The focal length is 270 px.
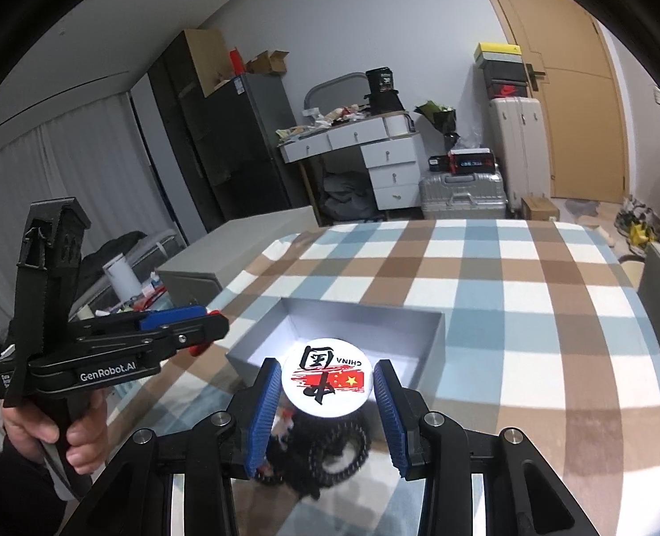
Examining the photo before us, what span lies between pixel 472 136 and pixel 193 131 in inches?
91.85

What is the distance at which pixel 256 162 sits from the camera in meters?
2.01

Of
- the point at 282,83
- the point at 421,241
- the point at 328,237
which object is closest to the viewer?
the point at 421,241

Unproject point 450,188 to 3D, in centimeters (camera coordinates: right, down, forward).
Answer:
(62.8, -42.7, 129.5)

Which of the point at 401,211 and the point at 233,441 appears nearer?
the point at 233,441

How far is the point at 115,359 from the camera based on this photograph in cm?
9.9

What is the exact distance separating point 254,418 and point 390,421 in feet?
0.15

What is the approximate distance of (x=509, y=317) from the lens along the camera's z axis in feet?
0.83

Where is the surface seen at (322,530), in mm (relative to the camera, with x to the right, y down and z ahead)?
(-5, 182, 125)

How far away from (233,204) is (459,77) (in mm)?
2210

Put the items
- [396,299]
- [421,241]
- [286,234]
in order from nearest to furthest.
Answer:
[396,299] → [421,241] → [286,234]

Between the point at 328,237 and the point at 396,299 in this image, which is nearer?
the point at 396,299

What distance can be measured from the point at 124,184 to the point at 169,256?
1855 millimetres

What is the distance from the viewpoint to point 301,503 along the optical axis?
0.485ft

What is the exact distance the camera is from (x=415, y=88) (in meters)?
1.62

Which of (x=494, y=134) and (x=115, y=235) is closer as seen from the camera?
(x=494, y=134)

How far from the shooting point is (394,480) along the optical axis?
0.15m

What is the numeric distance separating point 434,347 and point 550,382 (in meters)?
0.13

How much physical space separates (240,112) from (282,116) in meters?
0.36

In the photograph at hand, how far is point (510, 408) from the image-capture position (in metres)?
0.17

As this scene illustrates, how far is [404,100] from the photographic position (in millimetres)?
1711

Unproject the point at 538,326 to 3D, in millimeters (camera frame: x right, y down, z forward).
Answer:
(223, 56, 225)

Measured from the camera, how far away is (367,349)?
0.905 ft
